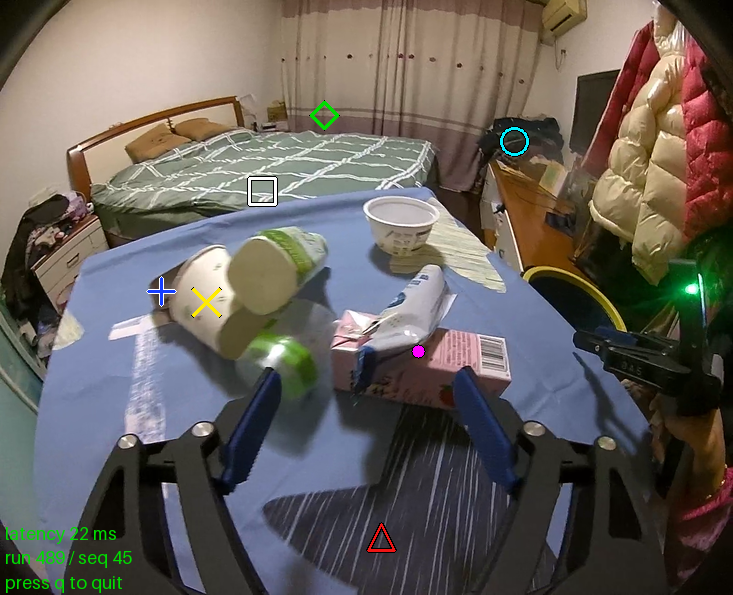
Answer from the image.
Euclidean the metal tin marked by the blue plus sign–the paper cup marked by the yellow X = 10.4 cm
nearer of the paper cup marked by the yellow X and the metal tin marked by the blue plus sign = The paper cup
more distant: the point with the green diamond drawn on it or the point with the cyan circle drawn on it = The point with the green diamond drawn on it
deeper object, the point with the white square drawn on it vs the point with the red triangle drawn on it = The point with the white square drawn on it
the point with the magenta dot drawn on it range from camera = 17.2 cm
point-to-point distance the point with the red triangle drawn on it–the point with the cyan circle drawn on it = 237.2 cm
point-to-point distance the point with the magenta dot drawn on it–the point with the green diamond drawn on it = 332.3 cm
